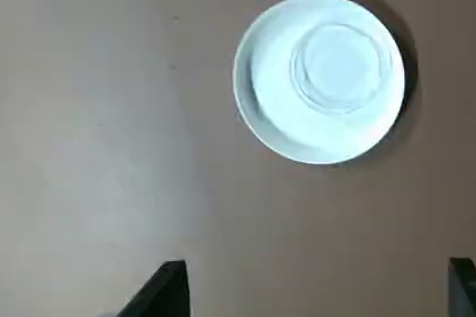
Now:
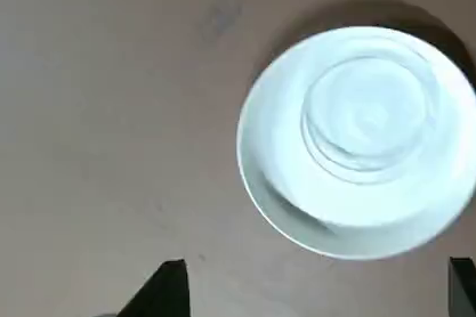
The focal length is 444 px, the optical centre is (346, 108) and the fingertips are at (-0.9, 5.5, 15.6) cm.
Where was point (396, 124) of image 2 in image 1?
[346, 86]
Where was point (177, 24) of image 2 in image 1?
out of view
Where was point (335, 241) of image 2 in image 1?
[260, 128]
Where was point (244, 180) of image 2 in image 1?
[240, 47]
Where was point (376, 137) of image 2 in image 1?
[330, 83]
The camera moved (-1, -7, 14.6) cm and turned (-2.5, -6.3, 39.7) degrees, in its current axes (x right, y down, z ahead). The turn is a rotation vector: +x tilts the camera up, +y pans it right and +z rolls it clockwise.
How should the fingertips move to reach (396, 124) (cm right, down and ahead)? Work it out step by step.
Match in image 1: (346, 86)
Lens distortion: small
Corrected for the turn = (346, 86) rotated by (2.5, 6.3, -39.7) degrees = (371, 57)
Parallax in y = 57 - 124 = -67 px
Pixels from centre = 57 - 108 = -51 px
Depth = (focal length · move down - pixels from centre · move ahead) / parallax = (444 · (-7) - (-51) · 14.6) / (-67) = (-3108 - (-744.6)) / (-67) = -2363.4 / (-67) = 35.3 cm
Right of the camera = (x - centre x) · depth / focal length = (396 - 346) · 35.3 / 444 = 4.0 cm
Down from the camera = (y - centre y) · depth / focal length = (124 - 108) · 35.3 / 444 = 1.3 cm
Offset = (right, down, depth) - fingertips = (4.0, 1.3, 35.3) - (-0.9, 5.5, 15.6) = (4.9, -4.2, 19.7) cm
Between the fingers? no
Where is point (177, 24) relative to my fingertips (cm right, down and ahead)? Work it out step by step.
Match in image 1: out of view, so can't triangulate
Estimated depth ≈ 32.0 cm
Right of the camera = (x - centre x) · depth / focal length = (177 - 346) · 32.0 / 444 = -12.2 cm
Down from the camera = (y - centre y) · depth / focal length = (24 - 108) · 32.0 / 444 = -6.1 cm
Offset = (right, down, depth) - fingertips = (-12.2, -6.1, 32.0) - (-0.9, 5.5, 15.6) = (-11.3, -11.6, 16.4) cm
Between the fingers? no
